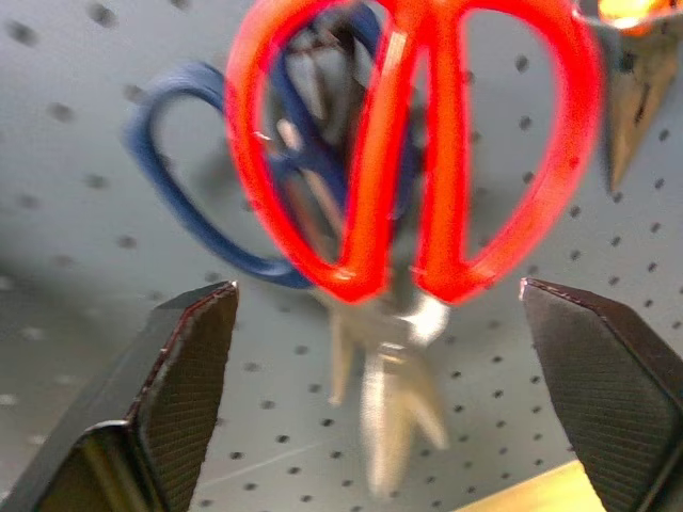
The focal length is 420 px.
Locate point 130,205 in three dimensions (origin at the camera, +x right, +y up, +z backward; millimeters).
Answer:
(-75, 19, -150)

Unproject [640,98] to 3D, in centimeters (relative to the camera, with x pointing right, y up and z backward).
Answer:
(12.1, 6.5, -16.7)

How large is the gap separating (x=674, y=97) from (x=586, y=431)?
0.174 metres

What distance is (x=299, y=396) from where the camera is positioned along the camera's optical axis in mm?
208

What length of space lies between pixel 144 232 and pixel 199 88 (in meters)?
0.057

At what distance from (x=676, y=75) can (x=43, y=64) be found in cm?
23.5

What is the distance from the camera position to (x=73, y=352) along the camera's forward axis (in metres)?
0.171

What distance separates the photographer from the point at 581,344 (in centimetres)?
8.1

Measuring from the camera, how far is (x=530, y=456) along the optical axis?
26.7cm

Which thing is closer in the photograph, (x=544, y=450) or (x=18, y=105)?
(x=18, y=105)

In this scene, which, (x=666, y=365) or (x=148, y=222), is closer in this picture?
(x=666, y=365)

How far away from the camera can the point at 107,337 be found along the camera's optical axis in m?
0.171

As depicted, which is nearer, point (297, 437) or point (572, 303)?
point (572, 303)

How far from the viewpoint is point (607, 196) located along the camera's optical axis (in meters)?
0.198

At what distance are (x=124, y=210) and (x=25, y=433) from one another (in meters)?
0.115

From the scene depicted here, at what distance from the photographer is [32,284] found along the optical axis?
0.512 feet

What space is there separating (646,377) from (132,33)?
16.1 centimetres

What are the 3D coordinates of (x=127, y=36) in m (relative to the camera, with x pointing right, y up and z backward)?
(-0.069, 0.072, -0.134)

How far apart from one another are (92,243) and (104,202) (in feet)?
0.057

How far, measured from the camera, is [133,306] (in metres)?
0.168

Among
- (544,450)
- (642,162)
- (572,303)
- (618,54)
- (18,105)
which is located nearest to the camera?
(572,303)

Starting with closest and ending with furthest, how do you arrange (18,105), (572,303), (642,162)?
(572,303) → (18,105) → (642,162)

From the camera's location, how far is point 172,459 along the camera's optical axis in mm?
67
